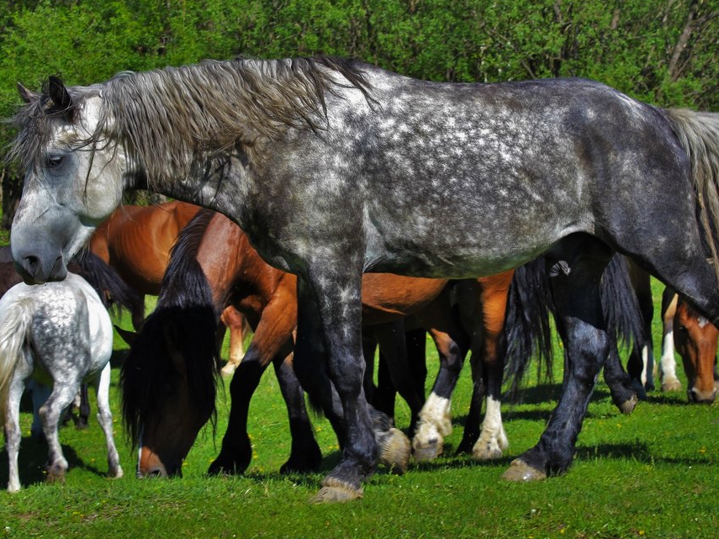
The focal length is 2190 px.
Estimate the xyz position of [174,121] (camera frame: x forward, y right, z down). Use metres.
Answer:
(12.79, -1.08, -0.87)

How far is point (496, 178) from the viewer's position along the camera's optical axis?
13.0 m

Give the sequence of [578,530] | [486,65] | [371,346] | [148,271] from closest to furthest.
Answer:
[578,530] < [371,346] < [148,271] < [486,65]

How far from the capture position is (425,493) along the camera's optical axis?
13.6m

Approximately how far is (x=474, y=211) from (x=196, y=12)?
195ft

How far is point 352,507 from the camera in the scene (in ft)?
42.0

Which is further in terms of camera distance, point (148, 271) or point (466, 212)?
point (148, 271)

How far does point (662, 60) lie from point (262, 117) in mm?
67635

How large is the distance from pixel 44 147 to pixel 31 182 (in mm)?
237

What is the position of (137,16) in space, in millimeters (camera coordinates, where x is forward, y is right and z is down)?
(65141, -6616, -7543)

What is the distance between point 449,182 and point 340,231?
75cm

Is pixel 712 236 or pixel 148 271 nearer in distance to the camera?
pixel 712 236

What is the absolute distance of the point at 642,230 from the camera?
13204mm

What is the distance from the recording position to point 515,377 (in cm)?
2207

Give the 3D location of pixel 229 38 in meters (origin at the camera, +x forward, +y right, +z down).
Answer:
(74.07, -4.42, -7.84)

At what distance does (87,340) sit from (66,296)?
0.50 meters

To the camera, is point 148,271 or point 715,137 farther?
point 148,271

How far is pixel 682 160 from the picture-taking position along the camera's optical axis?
13582 millimetres

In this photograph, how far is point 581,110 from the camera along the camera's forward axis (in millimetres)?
13308

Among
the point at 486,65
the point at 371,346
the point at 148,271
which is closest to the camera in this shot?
the point at 371,346

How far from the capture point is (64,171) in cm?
1252

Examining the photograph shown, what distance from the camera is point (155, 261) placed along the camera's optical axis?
38.5 metres

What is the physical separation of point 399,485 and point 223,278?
3.61m
